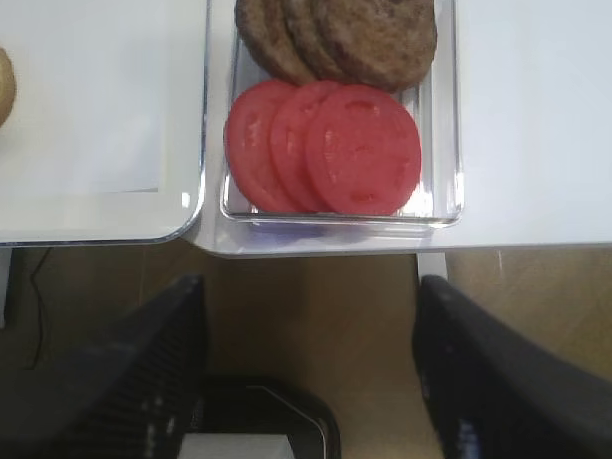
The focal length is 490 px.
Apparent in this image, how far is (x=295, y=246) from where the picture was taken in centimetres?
31.2

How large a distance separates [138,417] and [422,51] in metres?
0.29

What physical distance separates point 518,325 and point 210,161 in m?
1.03

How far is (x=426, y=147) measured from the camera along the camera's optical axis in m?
0.32

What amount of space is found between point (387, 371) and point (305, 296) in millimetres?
257

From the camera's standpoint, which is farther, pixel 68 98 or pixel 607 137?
pixel 68 98

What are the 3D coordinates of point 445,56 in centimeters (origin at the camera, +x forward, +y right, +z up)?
(32.4, 9.4, 11.6)

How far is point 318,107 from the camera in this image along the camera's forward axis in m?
0.28

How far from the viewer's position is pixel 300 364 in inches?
45.69

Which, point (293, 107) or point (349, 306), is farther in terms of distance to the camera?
point (349, 306)

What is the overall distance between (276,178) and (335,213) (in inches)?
1.61

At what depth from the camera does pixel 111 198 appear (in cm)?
32.4

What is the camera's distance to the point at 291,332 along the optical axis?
1176 mm

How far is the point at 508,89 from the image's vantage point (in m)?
0.33

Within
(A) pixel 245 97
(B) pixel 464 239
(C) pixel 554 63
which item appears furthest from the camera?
(C) pixel 554 63

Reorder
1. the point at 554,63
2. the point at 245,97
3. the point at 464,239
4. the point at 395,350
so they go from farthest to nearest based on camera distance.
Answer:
the point at 395,350, the point at 554,63, the point at 464,239, the point at 245,97

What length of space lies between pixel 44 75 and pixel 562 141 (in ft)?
1.18

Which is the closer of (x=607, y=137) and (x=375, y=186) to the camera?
(x=375, y=186)

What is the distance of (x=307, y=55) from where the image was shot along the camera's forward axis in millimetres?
289

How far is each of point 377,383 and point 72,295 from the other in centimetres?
76.0

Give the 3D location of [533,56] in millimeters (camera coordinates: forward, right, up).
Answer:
(333, 157, 119)

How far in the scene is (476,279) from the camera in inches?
46.26

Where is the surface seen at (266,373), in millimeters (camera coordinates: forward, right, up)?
(1160, -92, -336)
